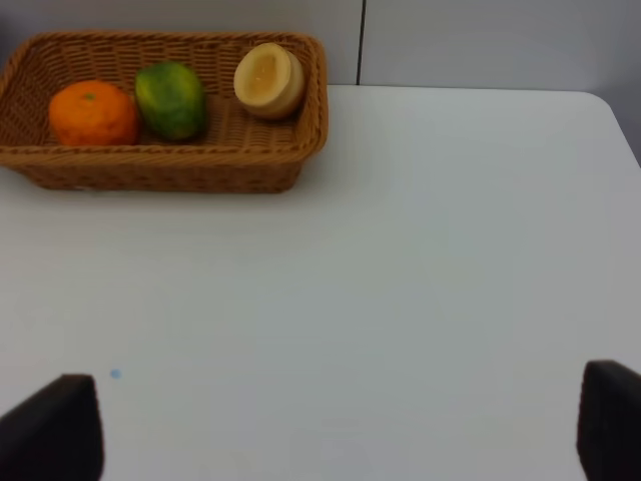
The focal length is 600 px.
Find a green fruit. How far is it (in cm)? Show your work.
Location: (170, 92)
Edges: (159, 63), (184, 138)
Apparent size = sqrt((184 - 159)^2 + (138 - 63)^2) = 79 px
Real size ≈ 6.9 cm
Depth = focal length * real size / apparent size = 600 * 6.9 / 79 = 52.4 cm
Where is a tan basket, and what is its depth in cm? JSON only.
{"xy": [245, 154], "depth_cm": 47.2}
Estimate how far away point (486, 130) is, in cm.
60.1
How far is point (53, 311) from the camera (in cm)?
44.9
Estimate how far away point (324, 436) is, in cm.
38.5
